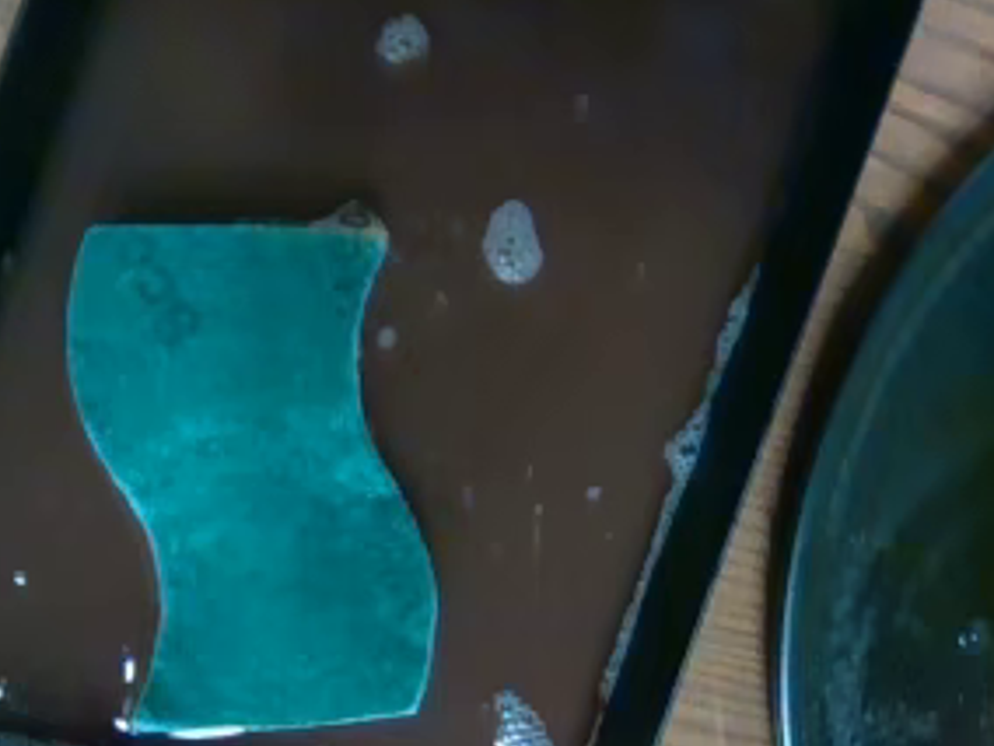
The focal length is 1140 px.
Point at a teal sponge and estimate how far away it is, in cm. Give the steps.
Pixel: (250, 481)
Edge pixels: (215, 226), (288, 728)
Apparent size = sqrt((288 - 215)^2 + (728 - 226)^2) = 507 px
Actual size: about 12.4 cm
Distance = focal length * actual size / apparent size = 1140 * 12.4 / 507 = 27.9 cm
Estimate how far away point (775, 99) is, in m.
0.30
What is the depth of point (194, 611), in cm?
27.8
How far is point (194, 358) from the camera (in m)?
0.27
